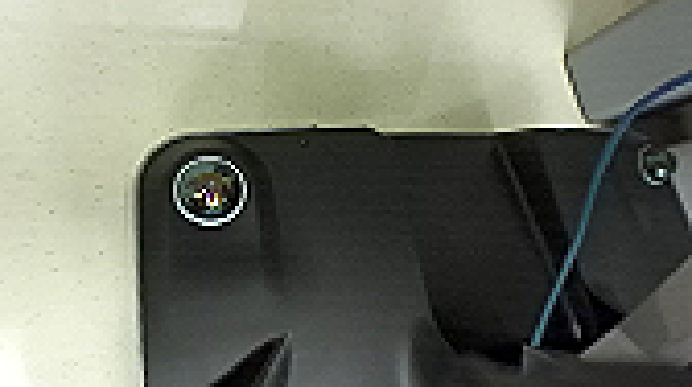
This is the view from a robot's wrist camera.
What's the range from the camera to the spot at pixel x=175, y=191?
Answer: 27.9 centimeters
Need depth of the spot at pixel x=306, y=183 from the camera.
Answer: 32.2 centimeters
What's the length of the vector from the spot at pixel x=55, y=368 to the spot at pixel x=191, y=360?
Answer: 33.8 centimeters
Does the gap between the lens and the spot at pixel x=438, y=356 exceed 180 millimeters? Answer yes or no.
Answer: Yes
